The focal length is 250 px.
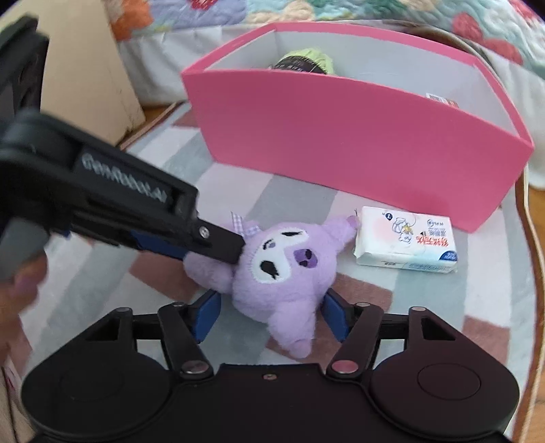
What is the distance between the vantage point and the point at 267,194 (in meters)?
0.218

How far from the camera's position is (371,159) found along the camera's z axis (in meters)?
0.163

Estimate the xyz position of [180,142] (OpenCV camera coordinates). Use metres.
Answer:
(-0.114, -0.114, 0.281)

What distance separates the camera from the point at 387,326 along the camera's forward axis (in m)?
0.084

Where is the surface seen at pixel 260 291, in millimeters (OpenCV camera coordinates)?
(-8, 28, 129)

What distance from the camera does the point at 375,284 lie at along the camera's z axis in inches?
6.30

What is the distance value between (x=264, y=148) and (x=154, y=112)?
0.256 m

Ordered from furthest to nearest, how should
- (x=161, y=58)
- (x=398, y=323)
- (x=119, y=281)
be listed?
(x=161, y=58) > (x=119, y=281) > (x=398, y=323)

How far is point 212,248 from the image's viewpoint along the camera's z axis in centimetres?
12.5

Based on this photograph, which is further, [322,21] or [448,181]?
[322,21]

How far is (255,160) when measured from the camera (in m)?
0.224

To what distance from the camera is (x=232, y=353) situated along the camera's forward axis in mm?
143

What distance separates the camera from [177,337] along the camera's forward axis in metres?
0.070

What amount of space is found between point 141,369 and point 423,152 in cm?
17.5

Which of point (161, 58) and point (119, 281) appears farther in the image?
point (161, 58)

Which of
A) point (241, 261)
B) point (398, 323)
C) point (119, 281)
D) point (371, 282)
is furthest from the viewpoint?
point (119, 281)

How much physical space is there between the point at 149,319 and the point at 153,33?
0.393 metres

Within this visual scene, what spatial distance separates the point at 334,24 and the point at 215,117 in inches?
7.39

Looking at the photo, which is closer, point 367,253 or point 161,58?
point 367,253

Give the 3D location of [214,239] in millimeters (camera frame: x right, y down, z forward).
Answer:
(-30, 2, 124)

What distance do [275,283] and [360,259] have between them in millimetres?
68

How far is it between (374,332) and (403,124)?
0.120m

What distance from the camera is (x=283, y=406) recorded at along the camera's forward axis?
0.046m
